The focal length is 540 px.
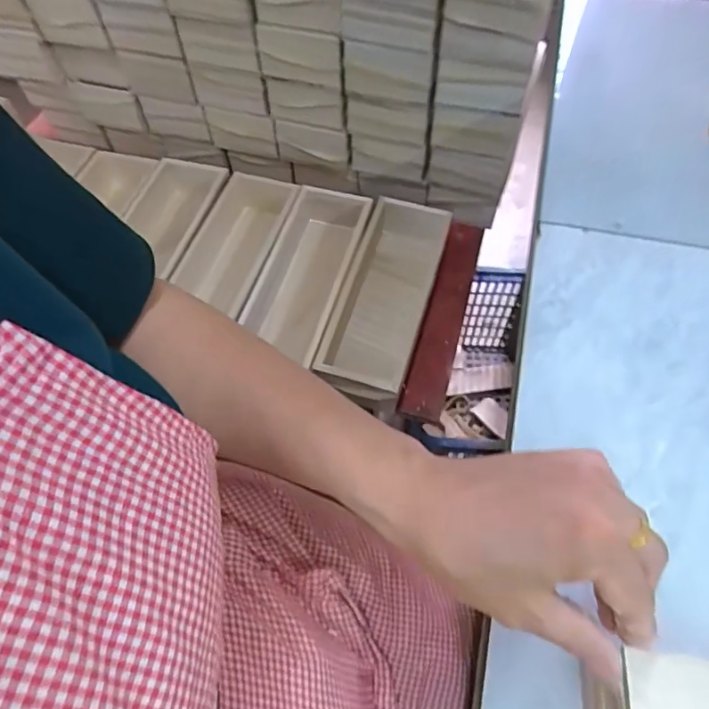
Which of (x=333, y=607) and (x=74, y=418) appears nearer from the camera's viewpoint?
(x=74, y=418)

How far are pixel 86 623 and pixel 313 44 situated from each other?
0.637 m

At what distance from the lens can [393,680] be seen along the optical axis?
0.359 metres

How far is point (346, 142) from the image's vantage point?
0.729 metres

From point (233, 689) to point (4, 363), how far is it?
226 millimetres

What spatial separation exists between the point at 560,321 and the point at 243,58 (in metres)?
0.511

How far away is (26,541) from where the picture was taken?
0.448 ft

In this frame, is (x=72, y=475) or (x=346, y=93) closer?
(x=72, y=475)

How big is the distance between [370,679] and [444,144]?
59.9 centimetres

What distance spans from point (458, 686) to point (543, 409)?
0.199 m

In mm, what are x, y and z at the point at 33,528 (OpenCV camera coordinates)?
(-83, 45, 139)

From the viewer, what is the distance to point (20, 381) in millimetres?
146

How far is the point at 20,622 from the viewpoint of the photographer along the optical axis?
0.424ft

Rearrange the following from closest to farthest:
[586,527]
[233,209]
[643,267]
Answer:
[586,527]
[643,267]
[233,209]

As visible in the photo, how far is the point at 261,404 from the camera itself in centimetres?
28.1

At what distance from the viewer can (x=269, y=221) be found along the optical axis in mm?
809

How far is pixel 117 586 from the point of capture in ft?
0.491

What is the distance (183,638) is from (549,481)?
0.161 metres

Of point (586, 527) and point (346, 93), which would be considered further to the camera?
point (346, 93)

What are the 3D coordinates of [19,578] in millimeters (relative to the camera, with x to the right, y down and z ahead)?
(-82, 55, 131)

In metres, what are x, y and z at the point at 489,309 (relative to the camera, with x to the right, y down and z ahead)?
(0.269, -0.090, 1.072)

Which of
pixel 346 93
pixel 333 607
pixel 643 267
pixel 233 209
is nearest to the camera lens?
pixel 333 607

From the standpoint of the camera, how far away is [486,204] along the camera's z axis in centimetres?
74.5
